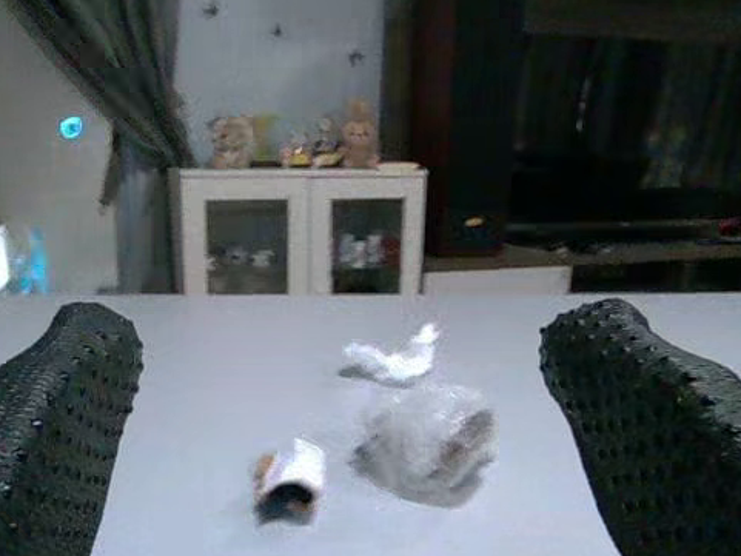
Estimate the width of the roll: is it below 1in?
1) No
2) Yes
1) No
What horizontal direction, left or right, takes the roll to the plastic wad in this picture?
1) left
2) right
2) right
